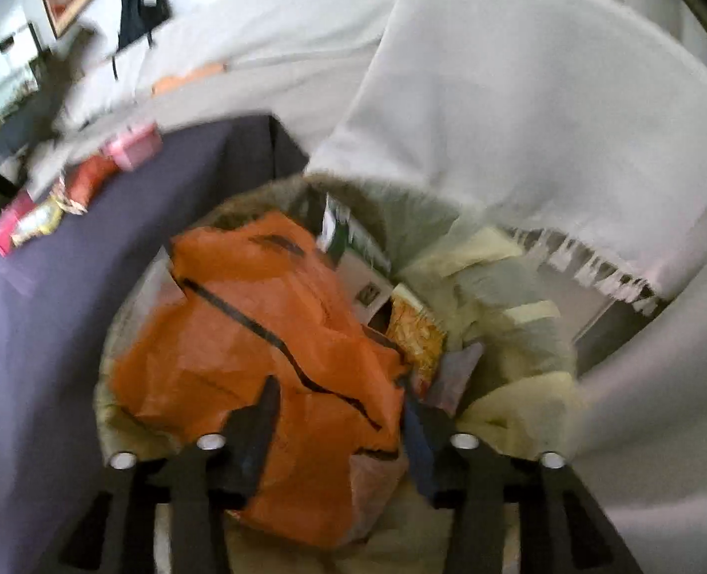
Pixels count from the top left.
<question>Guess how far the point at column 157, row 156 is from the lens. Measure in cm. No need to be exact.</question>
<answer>26 cm.</answer>
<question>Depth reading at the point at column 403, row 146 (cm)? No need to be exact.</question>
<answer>22 cm.</answer>
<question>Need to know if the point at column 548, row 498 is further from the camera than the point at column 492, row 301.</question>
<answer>No.</answer>
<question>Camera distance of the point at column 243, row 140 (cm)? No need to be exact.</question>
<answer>26 cm.</answer>
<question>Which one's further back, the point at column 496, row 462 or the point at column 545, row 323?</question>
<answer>The point at column 545, row 323.</answer>
